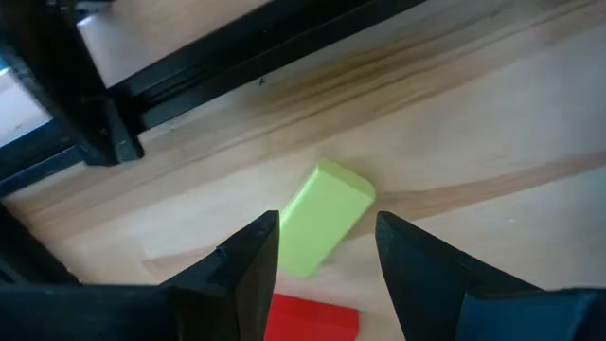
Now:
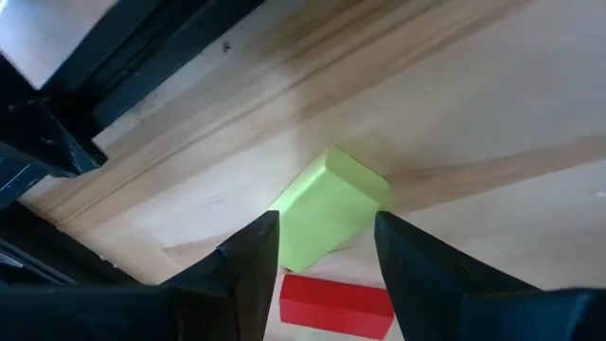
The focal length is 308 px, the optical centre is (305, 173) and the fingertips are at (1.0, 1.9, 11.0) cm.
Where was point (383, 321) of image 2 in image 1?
[349, 332]
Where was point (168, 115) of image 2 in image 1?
[195, 128]
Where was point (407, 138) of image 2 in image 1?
[386, 165]
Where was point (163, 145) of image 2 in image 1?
[183, 154]
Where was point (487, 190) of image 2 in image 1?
[437, 214]
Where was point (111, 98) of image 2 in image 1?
[159, 107]
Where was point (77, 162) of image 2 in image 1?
[119, 152]
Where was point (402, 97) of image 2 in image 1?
[386, 133]
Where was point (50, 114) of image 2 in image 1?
[114, 109]
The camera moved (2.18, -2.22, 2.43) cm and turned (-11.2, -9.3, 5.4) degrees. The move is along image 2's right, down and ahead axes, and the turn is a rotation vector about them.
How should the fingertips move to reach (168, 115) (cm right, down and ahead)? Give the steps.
Same point in image 1: (195, 128)
Lens distortion: small
Corrected for the turn = (195, 128) rotated by (11.2, 9.3, -5.4) degrees = (239, 76)
Disparity in x = 239 - 168 = 71 px
Pixels from centre = 239 - 305 = -66 px
Depth = (focal length * move right - pixels from centre * move ahead) / disparity = (308 * 2.18 - (-66) * 2.43) / 71 = (671.44 - (-160.38)) / 71 = 831.82 / 71 = 11.7 cm
Right of the camera = (x - centre x) * depth / focal length = (168 - 305) * 11.7 / 308 = -5.2 cm
Down from the camera = (y - centre y) * depth / focal length = (115 - 173) * 11.7 / 308 = -2.2 cm
From the fingertips = (right, down, depth) - fingertips = (-5.2, -2.2, 11.7) - (1.0, 1.9, 11.0) = (-6.2, -4.1, 0.7) cm
Is that point where the fingertips would close? no
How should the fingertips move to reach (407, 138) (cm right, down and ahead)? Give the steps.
Same point in image 1: (386, 165)
Lens distortion: small
Corrected for the turn = (386, 165) rotated by (11.2, 9.3, -5.4) degrees = (441, 90)
Disparity in y = 90 - 138 = -48 px
Pixels from centre = 90 - 173 = -83 px
Depth = (focal length * move down - pixels from centre * move ahead) / disparity = (308 * (-2.22) - (-83) * 2.43) / (-48) = (-683.76 - (-201.69)) / (-48) = -482.07 / (-48) = 10.0 cm
Right of the camera = (x - centre x) * depth / focal length = (407 - 305) * 10.0 / 308 = 3.3 cm
Down from the camera = (y - centre y) * depth / focal length = (138 - 173) * 10.0 / 308 = -1.1 cm
From the fingertips = (right, down, depth) - fingertips = (3.3, -1.1, 10.0) - (1.0, 1.9, 11.0) = (2.3, -3.0, -1.0) cm
Is that point where the fingertips would close? no
